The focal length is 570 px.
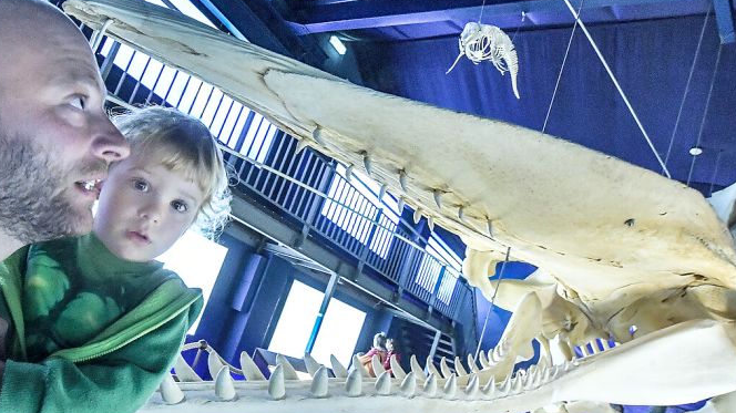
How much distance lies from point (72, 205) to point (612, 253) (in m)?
1.47

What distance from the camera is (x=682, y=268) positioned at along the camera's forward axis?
186cm

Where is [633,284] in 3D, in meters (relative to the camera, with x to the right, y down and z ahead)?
(0.96, 0.29, 2.22)

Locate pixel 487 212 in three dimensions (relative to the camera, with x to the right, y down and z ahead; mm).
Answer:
(277, 15, 1403)

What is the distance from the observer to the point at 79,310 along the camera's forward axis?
0.93 meters

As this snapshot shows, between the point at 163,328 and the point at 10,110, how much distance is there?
50 cm

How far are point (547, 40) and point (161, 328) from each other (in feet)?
20.9

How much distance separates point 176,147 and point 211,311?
703cm

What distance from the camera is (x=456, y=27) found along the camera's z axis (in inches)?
289

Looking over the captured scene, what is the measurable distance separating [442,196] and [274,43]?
7059 mm

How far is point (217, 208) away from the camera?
1400mm

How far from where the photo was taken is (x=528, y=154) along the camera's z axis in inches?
49.3

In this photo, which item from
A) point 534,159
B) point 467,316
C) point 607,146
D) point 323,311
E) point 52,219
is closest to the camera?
point 52,219

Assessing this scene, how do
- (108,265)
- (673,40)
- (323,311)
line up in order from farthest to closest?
(323,311)
(673,40)
(108,265)

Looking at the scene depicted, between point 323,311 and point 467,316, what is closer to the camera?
point 323,311

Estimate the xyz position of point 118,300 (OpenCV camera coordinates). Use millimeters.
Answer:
(-455, 171, 986)

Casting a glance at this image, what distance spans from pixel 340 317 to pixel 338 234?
2.52 metres

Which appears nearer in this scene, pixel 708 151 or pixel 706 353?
pixel 706 353

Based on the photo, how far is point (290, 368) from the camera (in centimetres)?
139

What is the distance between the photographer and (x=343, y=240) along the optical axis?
891cm

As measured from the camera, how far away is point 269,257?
8.29 m

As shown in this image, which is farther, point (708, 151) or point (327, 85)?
point (708, 151)

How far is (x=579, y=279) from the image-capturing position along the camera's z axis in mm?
2269
